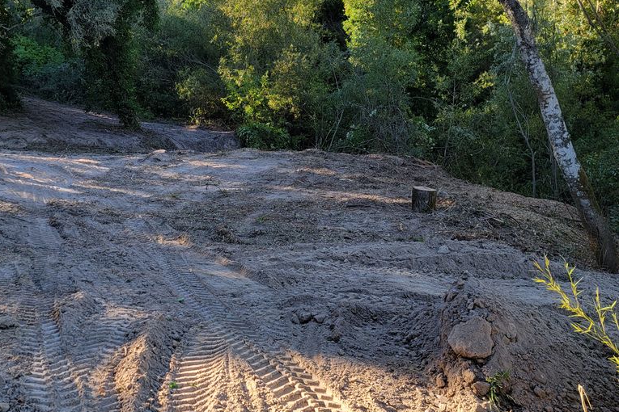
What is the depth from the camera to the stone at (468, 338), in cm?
361.7
